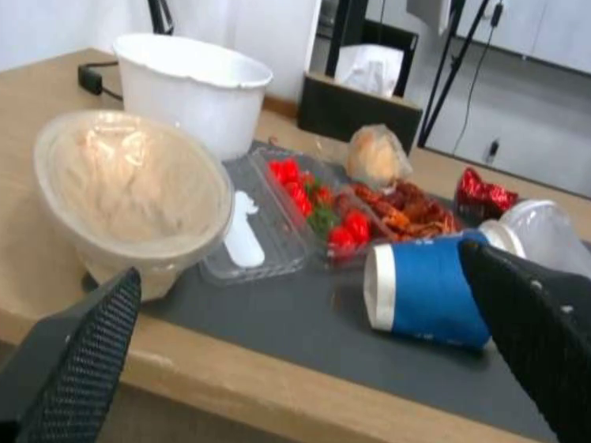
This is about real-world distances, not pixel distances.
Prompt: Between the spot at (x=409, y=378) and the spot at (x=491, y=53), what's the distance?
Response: 2.924 metres

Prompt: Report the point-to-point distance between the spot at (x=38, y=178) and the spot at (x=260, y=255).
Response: 0.190 metres

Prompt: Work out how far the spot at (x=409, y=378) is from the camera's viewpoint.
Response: 0.295 metres

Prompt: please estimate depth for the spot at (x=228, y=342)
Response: 0.274 metres

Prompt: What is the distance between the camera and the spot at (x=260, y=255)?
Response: 0.361 metres

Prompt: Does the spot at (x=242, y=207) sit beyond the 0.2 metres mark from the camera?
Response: yes

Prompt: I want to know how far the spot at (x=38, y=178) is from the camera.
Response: 0.231 metres

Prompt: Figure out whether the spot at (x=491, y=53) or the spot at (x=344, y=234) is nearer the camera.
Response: the spot at (x=344, y=234)

